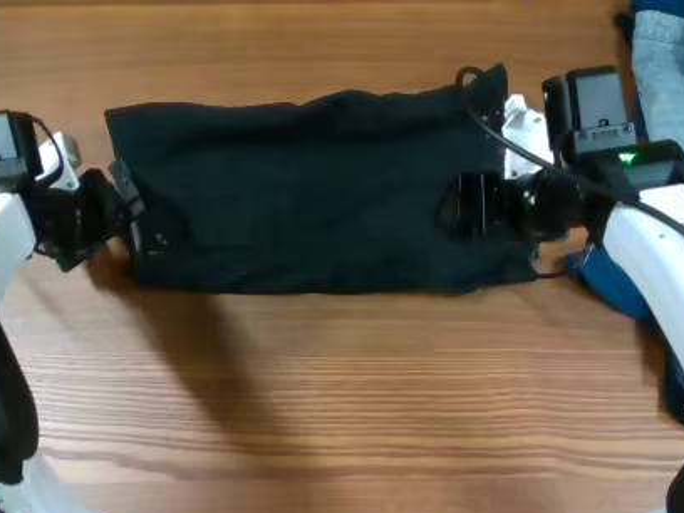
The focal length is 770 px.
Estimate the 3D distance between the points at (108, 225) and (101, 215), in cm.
1.4
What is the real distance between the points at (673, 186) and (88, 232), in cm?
57.4
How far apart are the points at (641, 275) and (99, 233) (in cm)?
55.6
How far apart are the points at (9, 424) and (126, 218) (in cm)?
38.8
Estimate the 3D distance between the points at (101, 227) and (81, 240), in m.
0.03
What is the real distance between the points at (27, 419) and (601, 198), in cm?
43.6
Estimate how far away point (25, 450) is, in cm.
50.0
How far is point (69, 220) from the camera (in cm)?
78.6
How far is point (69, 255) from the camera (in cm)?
84.9
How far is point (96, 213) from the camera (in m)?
0.83
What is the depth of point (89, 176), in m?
0.83
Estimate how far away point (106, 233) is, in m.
0.83
